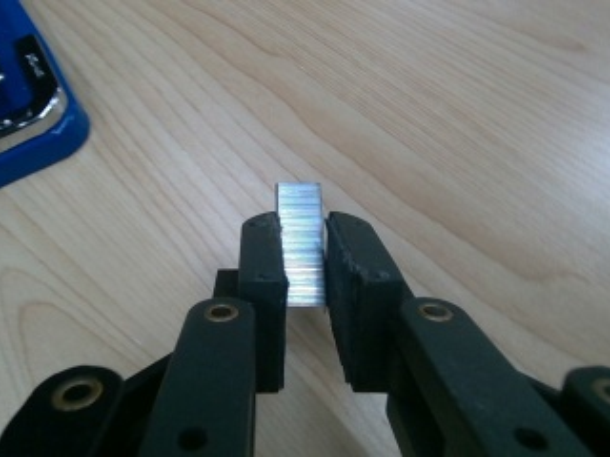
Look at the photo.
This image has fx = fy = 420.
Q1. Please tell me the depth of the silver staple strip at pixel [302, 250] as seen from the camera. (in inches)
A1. 4 inches.

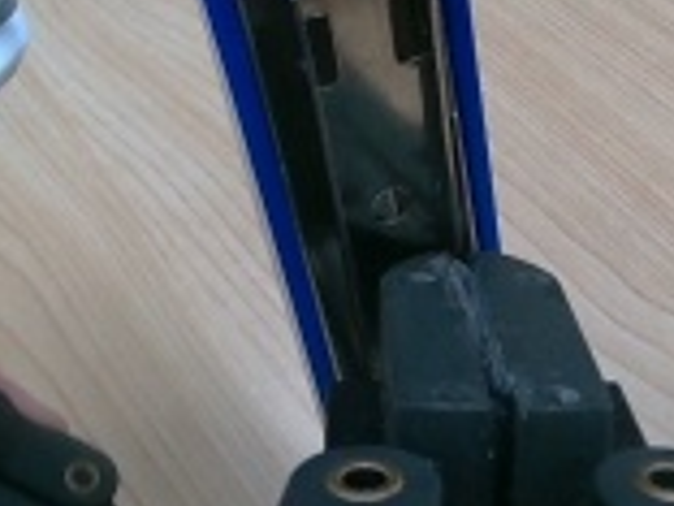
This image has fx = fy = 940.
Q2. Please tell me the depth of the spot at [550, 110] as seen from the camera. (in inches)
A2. 10 inches.

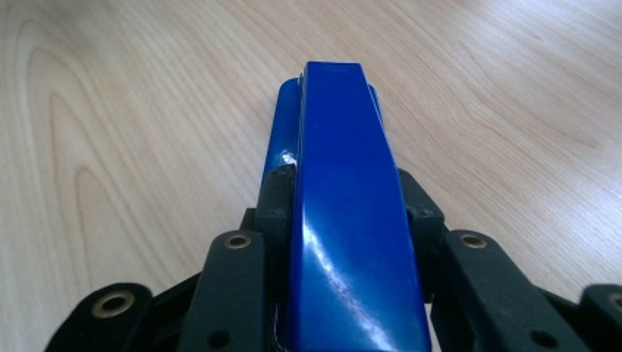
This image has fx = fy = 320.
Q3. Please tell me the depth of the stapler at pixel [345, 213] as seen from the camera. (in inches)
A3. 3 inches.

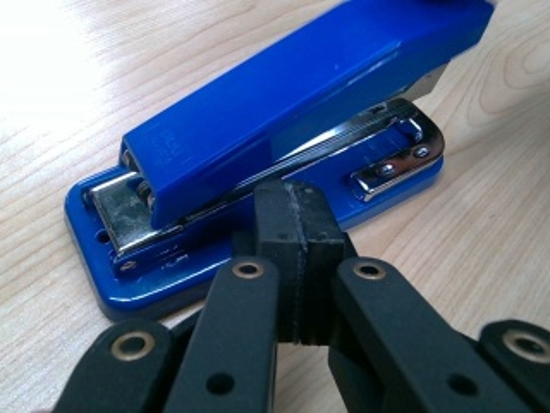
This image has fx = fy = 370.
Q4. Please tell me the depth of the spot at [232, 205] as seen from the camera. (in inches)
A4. 4 inches.

